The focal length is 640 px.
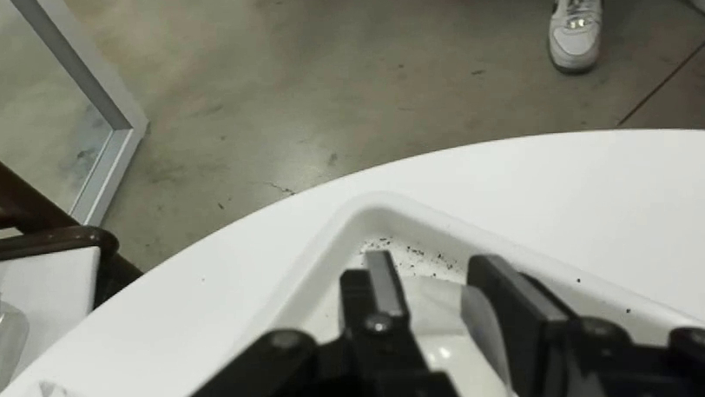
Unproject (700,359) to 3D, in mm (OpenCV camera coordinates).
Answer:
(63, 29, 119)

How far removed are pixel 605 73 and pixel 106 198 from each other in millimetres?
1259

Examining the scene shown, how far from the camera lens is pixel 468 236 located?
1.211 feet

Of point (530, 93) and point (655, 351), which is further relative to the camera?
point (530, 93)

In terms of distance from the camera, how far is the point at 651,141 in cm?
40.9

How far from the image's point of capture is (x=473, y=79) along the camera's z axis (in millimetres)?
1579

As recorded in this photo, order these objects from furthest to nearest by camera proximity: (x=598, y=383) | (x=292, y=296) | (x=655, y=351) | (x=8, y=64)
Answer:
1. (x=8, y=64)
2. (x=292, y=296)
3. (x=655, y=351)
4. (x=598, y=383)

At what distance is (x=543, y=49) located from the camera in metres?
1.57

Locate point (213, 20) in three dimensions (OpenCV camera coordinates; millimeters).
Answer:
(-463, -589, 2111)

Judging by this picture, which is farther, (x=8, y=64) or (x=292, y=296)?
(x=8, y=64)

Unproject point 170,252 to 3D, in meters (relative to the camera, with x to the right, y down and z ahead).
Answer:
(-0.448, 0.132, 1.538)

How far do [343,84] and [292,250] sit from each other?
1317 millimetres

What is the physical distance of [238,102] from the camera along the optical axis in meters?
1.81

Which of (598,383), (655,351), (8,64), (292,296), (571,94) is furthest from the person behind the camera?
(8,64)

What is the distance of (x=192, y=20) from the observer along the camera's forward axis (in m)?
2.15

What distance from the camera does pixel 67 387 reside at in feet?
1.38

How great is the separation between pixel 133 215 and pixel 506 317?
1624 millimetres

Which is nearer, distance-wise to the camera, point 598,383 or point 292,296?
point 598,383

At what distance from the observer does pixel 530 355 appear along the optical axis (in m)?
0.14

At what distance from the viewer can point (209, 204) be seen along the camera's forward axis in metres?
1.59

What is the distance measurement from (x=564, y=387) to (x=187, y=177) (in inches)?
64.30

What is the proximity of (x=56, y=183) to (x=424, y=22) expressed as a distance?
3.623 feet

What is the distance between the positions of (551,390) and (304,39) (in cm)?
184.0
